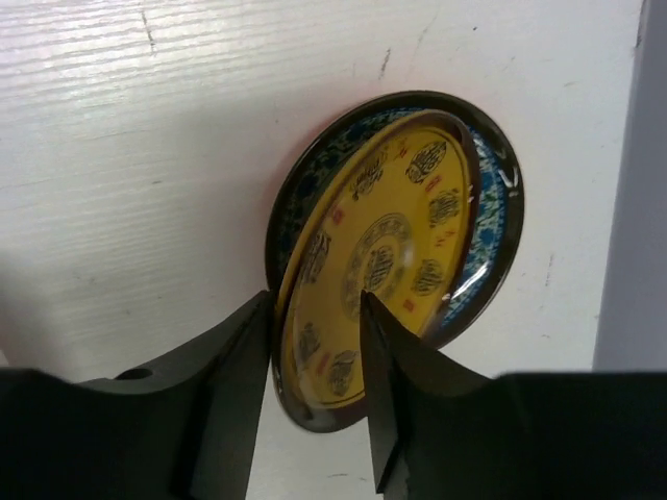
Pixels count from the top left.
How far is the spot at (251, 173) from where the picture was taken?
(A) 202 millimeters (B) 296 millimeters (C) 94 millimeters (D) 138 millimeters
(A)
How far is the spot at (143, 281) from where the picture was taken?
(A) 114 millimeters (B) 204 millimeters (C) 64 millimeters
(B)
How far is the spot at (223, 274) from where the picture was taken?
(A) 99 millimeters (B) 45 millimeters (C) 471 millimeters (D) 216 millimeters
(D)
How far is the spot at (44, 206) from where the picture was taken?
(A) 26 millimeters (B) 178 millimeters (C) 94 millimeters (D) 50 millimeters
(B)
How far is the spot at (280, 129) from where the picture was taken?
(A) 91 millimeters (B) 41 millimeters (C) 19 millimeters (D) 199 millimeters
(D)
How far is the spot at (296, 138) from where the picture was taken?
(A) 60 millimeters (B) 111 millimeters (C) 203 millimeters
(C)
